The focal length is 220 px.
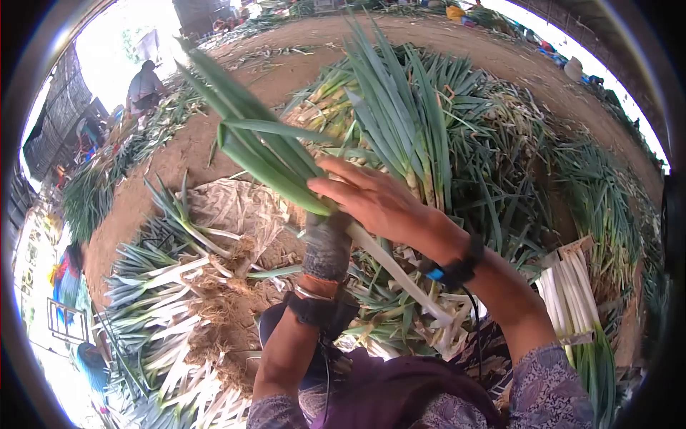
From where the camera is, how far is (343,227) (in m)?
0.30

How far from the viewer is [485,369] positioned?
288mm

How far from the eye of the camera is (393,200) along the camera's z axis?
0.808ft

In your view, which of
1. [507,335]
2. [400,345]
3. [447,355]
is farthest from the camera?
[400,345]

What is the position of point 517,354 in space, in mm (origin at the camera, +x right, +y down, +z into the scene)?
(211, 160, 168)

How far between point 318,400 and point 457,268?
33.1cm

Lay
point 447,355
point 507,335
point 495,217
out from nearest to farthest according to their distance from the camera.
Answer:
1. point 507,335
2. point 447,355
3. point 495,217

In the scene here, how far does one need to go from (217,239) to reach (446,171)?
976 mm

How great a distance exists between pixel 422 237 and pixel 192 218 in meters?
1.18

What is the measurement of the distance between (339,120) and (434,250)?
718 millimetres

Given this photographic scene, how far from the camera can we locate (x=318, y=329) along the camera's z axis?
11.28 inches

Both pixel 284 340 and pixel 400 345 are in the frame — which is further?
pixel 400 345

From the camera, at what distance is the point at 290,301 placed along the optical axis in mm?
280

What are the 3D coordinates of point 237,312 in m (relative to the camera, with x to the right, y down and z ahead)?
(-0.436, 0.359, 0.761)

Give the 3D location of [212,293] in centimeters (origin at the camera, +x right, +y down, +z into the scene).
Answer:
(-54.3, 28.4, 74.9)

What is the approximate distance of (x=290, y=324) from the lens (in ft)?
0.88

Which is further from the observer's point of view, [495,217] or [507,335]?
[495,217]

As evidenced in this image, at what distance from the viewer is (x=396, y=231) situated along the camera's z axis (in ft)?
0.82

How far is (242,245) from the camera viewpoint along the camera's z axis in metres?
0.86

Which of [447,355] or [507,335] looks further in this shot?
[447,355]

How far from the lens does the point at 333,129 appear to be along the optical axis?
0.78 metres

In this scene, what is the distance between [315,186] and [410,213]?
11.5cm

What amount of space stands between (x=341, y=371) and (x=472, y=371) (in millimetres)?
268
